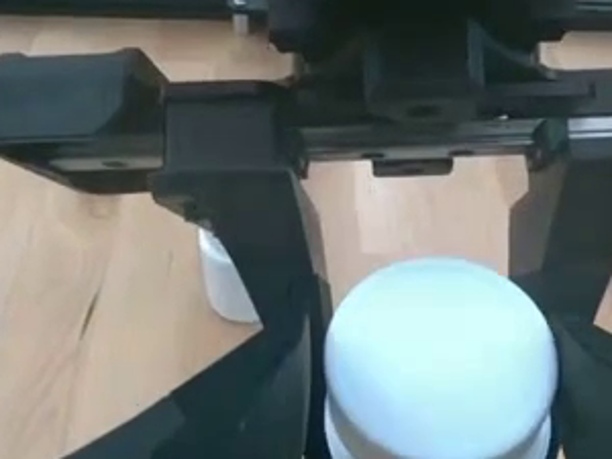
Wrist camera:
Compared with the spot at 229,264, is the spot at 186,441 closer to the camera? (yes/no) Yes.
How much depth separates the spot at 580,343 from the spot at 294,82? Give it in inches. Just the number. 1.9
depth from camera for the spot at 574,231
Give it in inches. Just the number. 5.3
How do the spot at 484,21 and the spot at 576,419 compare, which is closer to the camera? spot at 576,419
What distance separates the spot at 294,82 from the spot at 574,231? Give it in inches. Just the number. 2.6
